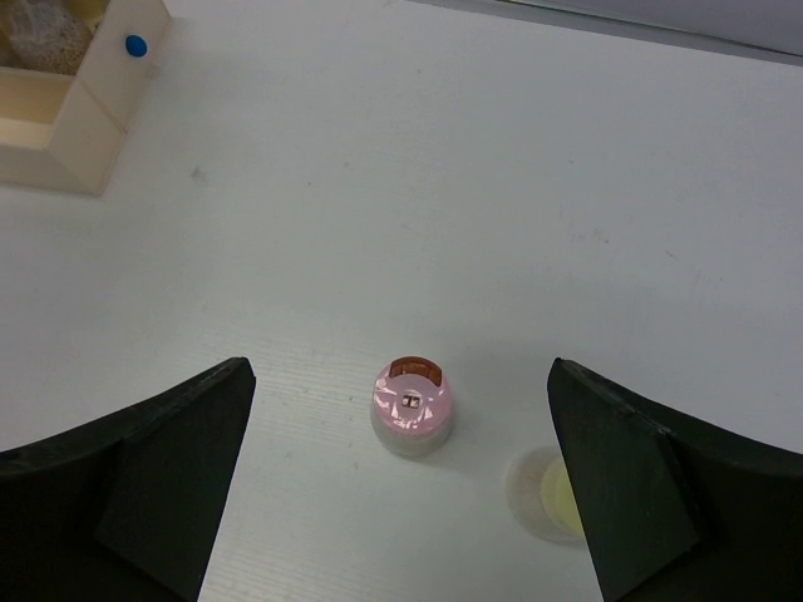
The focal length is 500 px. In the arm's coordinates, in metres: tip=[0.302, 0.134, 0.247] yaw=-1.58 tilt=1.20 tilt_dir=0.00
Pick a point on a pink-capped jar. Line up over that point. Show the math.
Pink-capped jar: at (410, 408)
Going straight down, the gripper lands at: (404, 419)
Error right in the image ≈ 0.004 m
Error up in the image ≈ 0.007 m
Image right, in the arm's axes = (cos(yaw), sin(yaw)) = (cos(-1.58), sin(-1.58)) = (-0.009, -1.000)
Image up, in the arm's axes = (-sin(yaw), cos(yaw)) = (1.000, -0.009)
Move = error right * image right + error up * image up = 0.004 * (-0.009, -1.000) + 0.007 * (1.000, -0.009) = (0.007, -0.004) m
New position = tip + move = (0.302, 0.134) + (0.007, -0.004) = (0.309, 0.130) m
Length of the move = sqrt(0.007^2 + (-0.004)^2) = 0.008 m
Lined up already (within 0.02 m)? 0.008 < 0.02, so yes
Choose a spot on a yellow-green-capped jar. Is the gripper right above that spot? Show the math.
Yellow-green-capped jar: at (546, 496)
Going straight down, the gripper lands at: (404, 419)
Error right in the image ≈ 0.082 m
Error up in the image ≈ -0.041 m
Image right, in the arm's axes = (cos(yaw), sin(yaw)) = (cos(-1.58), sin(-1.58)) = (-0.009, -1.000)
Image up, in the arm's axes = (-sin(yaw), cos(yaw)) = (1.000, -0.009)
Move = error right * image right + error up * image up = 0.082 * (-0.009, -1.000) + (-0.041) * (1.000, -0.009) = (-0.042, -0.082) m
New position = tip + move = (0.302, 0.134) + (-0.042, -0.082) = (0.260, 0.052) m
Length of the move = sqrt((-0.042)^2 + (-0.082)^2) = 0.092 m
Lined up (within 0.02 m)? 0.092 >= 0.02, so no
